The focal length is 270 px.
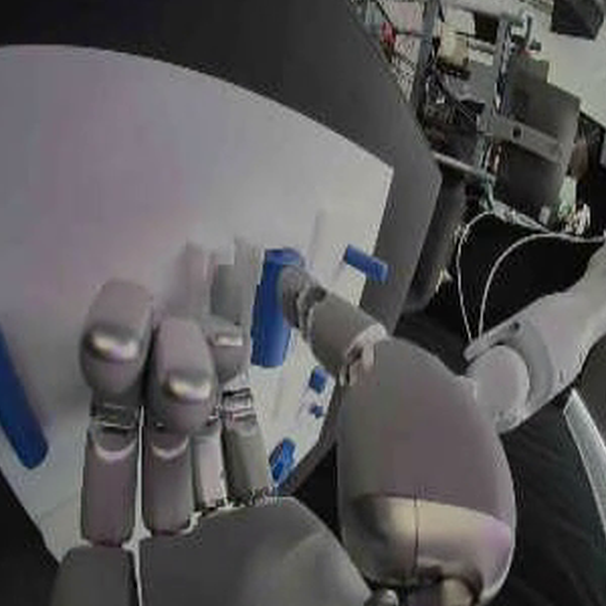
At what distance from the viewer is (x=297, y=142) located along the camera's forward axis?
167 millimetres

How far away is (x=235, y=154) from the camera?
0.131 m

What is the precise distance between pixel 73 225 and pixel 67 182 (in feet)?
0.043

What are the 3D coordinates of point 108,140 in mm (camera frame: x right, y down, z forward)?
(-70, -51, 79)

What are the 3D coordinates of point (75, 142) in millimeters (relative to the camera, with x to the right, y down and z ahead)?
(-77, -48, 69)

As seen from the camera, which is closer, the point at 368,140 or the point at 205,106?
the point at 205,106

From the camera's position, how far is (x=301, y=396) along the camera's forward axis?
1.056ft

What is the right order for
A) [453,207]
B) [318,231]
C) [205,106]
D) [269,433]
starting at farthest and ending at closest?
[453,207] > [269,433] > [318,231] > [205,106]

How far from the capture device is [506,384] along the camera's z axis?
0.273 m

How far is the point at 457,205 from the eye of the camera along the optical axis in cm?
136.8

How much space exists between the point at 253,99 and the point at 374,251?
0.877ft

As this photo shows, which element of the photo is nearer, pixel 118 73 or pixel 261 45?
pixel 118 73

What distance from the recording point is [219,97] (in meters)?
0.112

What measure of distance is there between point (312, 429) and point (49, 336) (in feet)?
1.303

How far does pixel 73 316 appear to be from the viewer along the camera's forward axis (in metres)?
0.086

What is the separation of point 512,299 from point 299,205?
11.723 ft

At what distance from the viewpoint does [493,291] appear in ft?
9.335
